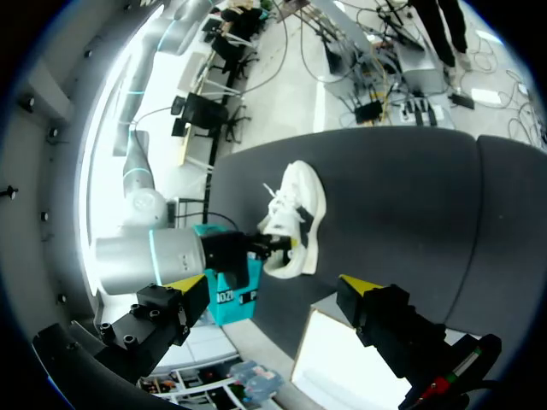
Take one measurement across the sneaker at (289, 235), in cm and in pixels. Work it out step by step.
Actual size ≈ 27.7 cm
Edge pixels: (283, 277), (300, 161)
Apparent size = √((300 - 283)² + (277 - 161)²) = 117 px
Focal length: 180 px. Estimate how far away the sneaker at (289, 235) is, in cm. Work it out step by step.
Depth = focal length · actual size / apparent size = 180 · 27.7 / 117 = 42.6 cm
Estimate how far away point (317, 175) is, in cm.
44.0
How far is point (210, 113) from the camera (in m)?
2.035
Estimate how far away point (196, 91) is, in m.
2.409
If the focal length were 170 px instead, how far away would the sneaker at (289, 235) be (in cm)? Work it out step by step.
Depth = focal length · actual size / apparent size = 170 · 27.7 / 117 = 40.2 cm
